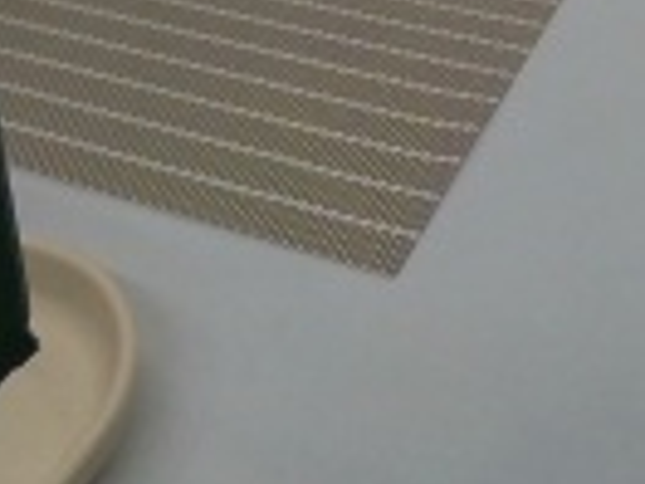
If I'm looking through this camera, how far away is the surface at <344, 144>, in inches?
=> Somewhere near 10.0 in.
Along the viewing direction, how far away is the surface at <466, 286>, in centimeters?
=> The depth is 21.8 cm.
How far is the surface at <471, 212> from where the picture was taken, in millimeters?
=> Looks like 234 mm.
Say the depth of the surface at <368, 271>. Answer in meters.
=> It's 0.224 m away.
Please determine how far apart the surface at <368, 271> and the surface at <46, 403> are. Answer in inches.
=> 2.6 in or so.
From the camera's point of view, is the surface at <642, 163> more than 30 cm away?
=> Nope
